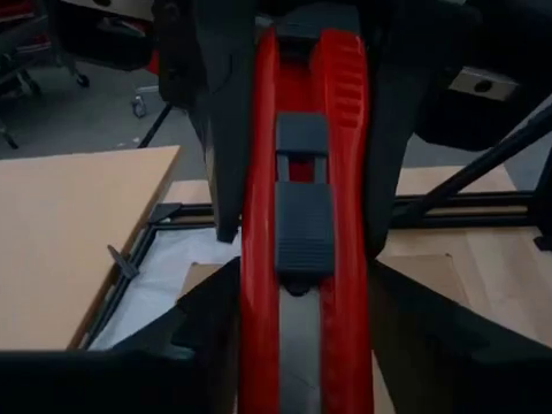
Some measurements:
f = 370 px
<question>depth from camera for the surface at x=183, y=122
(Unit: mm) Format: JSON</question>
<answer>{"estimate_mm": 2720}</answer>
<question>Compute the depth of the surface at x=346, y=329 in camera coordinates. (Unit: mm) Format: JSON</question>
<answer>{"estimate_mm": 88}</answer>
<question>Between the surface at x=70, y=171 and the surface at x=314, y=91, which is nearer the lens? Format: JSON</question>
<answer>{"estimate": "surface at x=314, y=91"}</answer>
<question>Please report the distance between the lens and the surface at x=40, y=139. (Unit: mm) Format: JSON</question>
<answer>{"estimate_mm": 2776}</answer>
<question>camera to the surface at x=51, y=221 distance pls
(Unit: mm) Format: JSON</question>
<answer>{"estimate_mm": 908}</answer>
